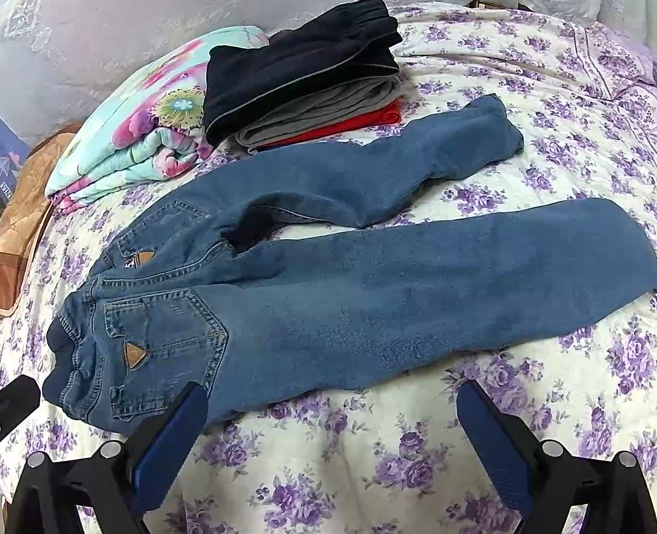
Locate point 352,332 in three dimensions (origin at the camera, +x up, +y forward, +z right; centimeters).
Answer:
(-4.6, 21.2, 1.7)

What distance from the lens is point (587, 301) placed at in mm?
204

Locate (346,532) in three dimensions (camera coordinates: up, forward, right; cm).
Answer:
(-18.4, 15.7, 1.2)

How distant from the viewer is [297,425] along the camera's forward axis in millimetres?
213

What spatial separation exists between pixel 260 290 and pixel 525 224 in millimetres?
238

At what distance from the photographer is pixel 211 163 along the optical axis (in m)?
0.40

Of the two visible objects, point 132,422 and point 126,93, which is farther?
point 126,93

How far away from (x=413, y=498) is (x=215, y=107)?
43.9cm

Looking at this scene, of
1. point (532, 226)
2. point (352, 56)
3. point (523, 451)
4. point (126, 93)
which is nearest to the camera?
point (523, 451)

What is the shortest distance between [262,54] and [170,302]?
0.40m

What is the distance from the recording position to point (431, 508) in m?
0.16

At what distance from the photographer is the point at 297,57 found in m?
0.31

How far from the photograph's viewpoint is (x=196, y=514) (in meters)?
0.17

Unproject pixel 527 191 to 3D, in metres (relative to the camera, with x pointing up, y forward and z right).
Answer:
(0.092, 0.293, 0.224)

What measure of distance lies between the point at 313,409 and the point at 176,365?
0.13 meters

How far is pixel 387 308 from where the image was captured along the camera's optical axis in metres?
0.23

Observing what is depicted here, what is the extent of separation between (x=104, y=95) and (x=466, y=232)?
96.2 centimetres

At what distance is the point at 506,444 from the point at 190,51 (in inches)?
28.92

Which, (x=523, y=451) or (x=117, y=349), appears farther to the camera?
(x=117, y=349)

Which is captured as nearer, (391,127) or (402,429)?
(402,429)

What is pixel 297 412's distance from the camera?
0.715 feet

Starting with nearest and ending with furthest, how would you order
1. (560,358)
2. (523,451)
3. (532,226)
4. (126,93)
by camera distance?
(523,451) < (560,358) < (532,226) < (126,93)

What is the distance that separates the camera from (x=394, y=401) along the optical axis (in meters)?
0.21
